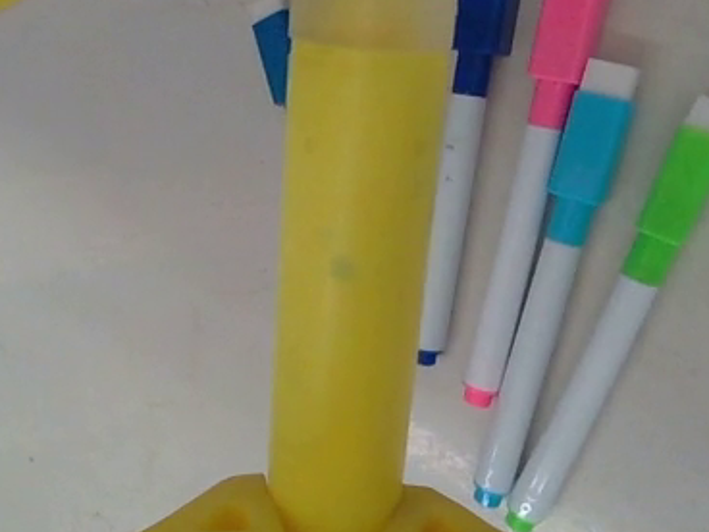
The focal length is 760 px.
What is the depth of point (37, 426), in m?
0.307
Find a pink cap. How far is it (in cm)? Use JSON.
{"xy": [474, 396], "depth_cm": 19.5}
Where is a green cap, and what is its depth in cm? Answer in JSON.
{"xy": [694, 164], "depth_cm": 15.8}
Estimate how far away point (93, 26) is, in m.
0.264
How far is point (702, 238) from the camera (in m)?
0.169
